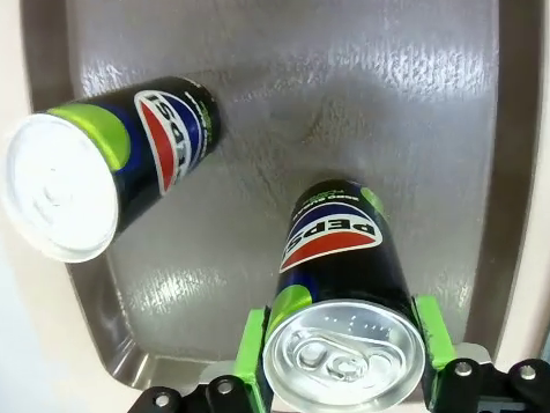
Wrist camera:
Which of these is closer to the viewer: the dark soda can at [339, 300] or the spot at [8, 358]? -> the dark soda can at [339, 300]
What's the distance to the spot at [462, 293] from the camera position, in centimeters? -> ~25.2 cm
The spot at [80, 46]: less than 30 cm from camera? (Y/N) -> Y
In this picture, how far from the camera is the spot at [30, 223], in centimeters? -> ~13.3 cm
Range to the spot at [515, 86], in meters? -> ~0.192 m
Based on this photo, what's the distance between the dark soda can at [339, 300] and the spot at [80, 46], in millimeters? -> ~209 mm
